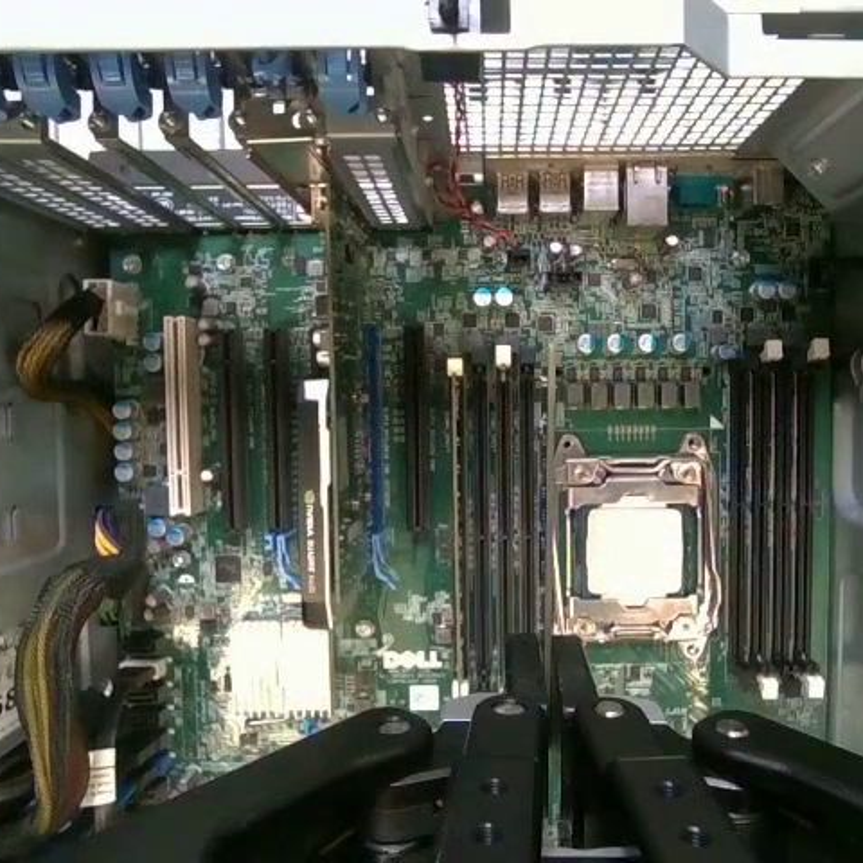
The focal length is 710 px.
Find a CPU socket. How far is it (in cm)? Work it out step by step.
Pixel: (637, 574)
Endpoints: (636, 458), (639, 639)
Size in pixels = √((639 − 636)² + (639 − 458)²) = 181 px
Actual size ≈ 8.2 cm
Distance = focal length × actual size ÷ size in pixels = 710 × 8.2 ÷ 181 = 32.2 cm
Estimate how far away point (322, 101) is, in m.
0.199
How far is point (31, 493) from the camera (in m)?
0.268
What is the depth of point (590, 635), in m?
0.316
